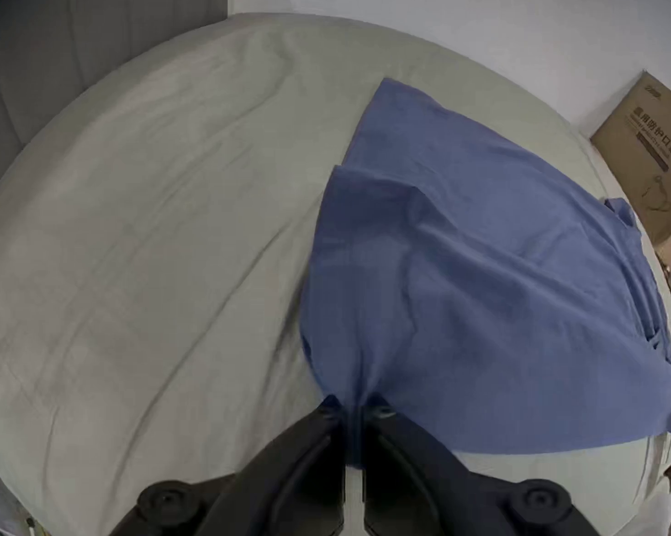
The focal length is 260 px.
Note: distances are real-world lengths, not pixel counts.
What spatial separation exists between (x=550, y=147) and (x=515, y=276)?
1.344 ft

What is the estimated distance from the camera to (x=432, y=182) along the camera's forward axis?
196 mm

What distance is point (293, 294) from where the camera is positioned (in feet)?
0.45

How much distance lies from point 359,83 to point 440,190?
0.652 ft

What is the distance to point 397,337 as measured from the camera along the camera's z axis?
0.14m

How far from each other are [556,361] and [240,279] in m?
0.22

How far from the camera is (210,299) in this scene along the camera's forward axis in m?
0.13

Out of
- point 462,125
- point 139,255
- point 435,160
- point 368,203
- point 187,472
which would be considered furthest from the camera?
point 462,125

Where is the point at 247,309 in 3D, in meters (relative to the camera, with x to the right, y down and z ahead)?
(-0.045, 0.020, 0.127)

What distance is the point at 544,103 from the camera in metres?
0.63

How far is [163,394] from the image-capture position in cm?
9.9

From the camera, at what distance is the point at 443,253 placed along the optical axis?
0.539ft

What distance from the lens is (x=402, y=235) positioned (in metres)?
0.17

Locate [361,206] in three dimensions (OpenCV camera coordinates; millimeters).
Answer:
(17, -41, 170)

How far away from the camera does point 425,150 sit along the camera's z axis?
0.22 meters

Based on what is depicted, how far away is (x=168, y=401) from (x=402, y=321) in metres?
0.13

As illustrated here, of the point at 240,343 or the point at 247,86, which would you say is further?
the point at 247,86

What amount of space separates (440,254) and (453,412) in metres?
0.10

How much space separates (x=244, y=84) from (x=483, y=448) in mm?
394

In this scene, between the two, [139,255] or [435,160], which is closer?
[139,255]

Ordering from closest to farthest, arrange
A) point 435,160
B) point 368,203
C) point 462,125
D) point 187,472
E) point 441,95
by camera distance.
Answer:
1. point 187,472
2. point 368,203
3. point 435,160
4. point 462,125
5. point 441,95

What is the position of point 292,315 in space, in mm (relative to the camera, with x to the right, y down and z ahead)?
(-22, 24, 131)

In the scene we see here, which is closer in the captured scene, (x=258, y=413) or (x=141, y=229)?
(x=258, y=413)
